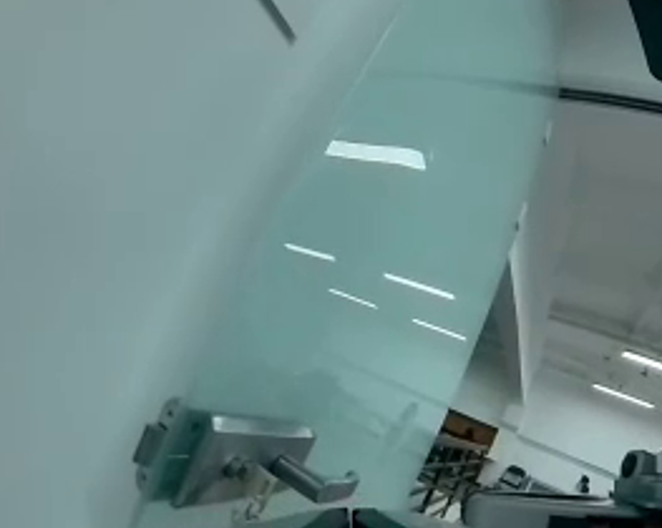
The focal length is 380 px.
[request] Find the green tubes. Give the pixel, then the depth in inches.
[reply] Not in frame.
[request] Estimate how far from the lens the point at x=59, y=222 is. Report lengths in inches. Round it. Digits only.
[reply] 10
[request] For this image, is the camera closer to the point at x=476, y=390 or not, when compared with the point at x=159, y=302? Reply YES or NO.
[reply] NO.
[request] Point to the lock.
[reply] x=215, y=448
